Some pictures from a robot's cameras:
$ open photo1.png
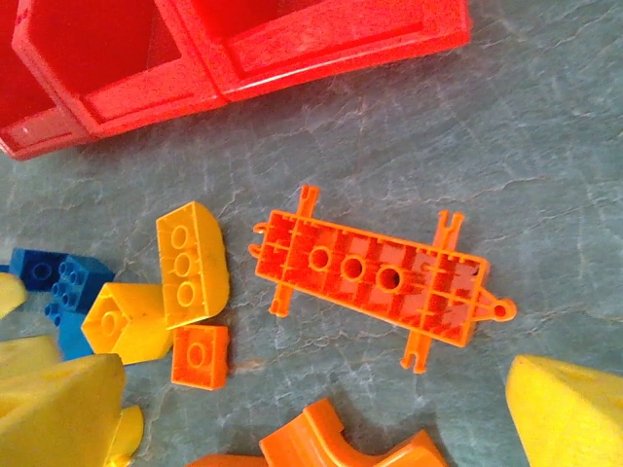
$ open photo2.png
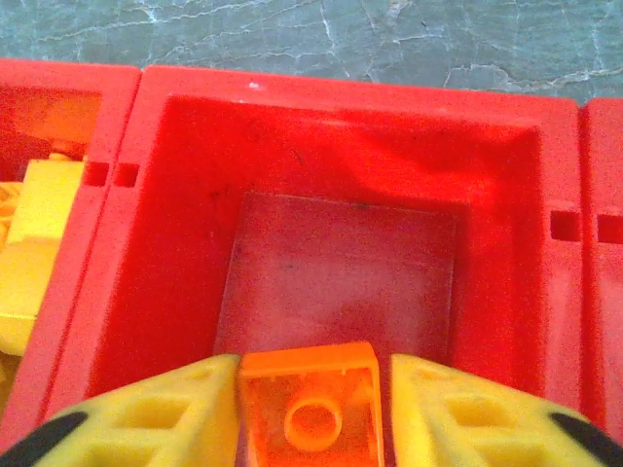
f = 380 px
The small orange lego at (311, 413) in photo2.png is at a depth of 91 mm.
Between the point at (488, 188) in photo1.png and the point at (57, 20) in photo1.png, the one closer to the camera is the point at (488, 188) in photo1.png.
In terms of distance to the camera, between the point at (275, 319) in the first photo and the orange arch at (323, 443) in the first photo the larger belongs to the point at (275, 319) in the first photo.
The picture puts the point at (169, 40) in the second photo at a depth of 209 mm.
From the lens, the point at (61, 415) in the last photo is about 63 mm away.
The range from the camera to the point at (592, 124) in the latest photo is 92 mm.
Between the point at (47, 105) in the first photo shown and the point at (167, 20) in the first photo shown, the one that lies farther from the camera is the point at (47, 105) in the first photo shown.
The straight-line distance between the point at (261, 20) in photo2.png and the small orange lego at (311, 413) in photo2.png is 198 mm.
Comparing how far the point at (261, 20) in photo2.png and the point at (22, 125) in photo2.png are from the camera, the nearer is the point at (22, 125) in photo2.png.
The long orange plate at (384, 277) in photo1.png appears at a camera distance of 150 mm.
